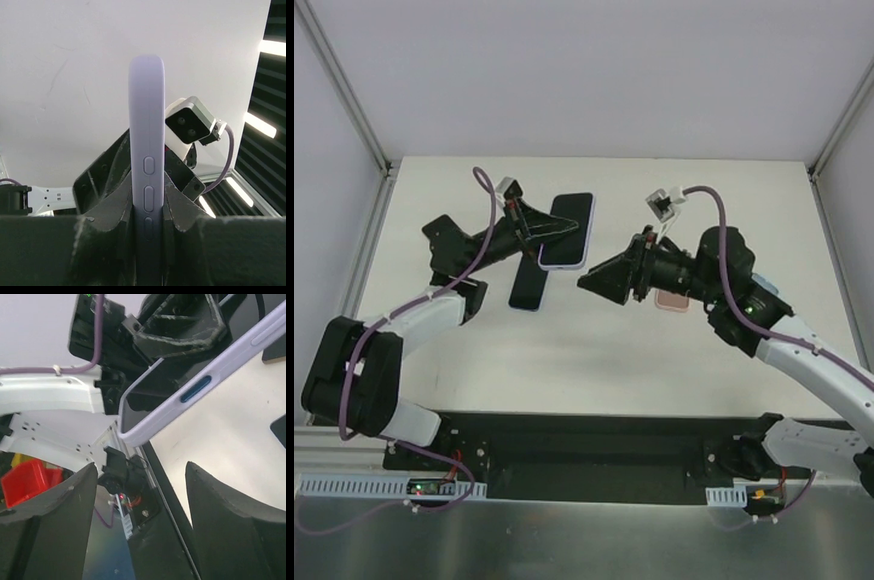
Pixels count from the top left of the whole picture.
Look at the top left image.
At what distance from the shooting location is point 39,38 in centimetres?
65.4

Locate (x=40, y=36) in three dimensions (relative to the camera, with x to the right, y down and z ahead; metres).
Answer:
(-0.282, -0.293, 0.651)

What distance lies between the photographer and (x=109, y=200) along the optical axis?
0.093 metres

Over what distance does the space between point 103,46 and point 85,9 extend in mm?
100

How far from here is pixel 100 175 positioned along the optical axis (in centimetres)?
24.4

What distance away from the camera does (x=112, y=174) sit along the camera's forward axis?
0.234 metres

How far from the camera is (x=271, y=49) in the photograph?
6.689 feet

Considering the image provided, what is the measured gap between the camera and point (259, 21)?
741 mm

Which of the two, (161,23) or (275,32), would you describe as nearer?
(161,23)

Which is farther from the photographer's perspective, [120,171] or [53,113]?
[53,113]

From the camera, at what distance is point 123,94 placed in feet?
2.524

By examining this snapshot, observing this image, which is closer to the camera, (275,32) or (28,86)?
(28,86)

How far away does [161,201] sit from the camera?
0.086 m

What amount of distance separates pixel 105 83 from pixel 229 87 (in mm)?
440

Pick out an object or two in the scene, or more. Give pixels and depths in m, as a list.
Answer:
- case (146,137): 0.079 m

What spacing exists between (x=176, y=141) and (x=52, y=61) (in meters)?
0.557

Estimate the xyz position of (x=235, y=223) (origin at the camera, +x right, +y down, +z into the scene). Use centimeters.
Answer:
(1.3, 1.2, 3.3)

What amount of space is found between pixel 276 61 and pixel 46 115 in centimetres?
205.5
